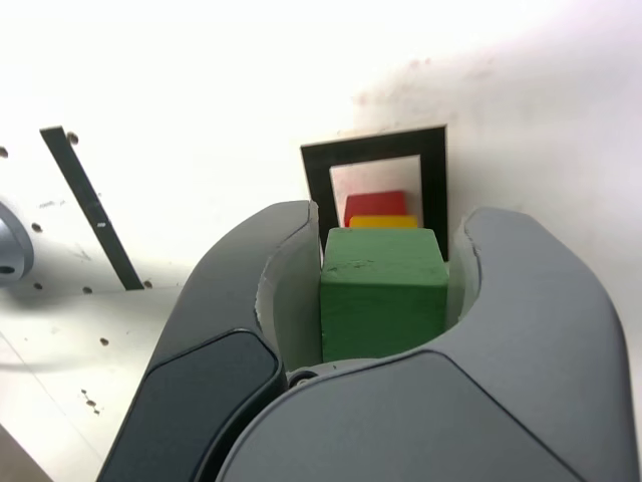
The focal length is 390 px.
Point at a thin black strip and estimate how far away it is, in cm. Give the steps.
Pixel: (61, 150)
Edges: (50, 128), (135, 289)
Apparent size = sqrt((135 - 50)**2 + (289 - 128)**2) = 182 px
Physical size ~ 14.8 cm
Depth = focal length * physical size / apparent size = 390 * 14.8 / 182 = 31.7 cm
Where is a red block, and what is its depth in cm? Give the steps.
Pixel: (388, 203)
Edges: (345, 211), (404, 202)
Apparent size = sqrt((404 - 345)**2 + (211 - 202)**2) = 60 px
Physical size ~ 4.2 cm
Depth = focal length * physical size / apparent size = 390 * 4.2 / 60 = 27.3 cm
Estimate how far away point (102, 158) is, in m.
0.293
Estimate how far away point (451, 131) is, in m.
0.254
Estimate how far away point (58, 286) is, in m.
0.368
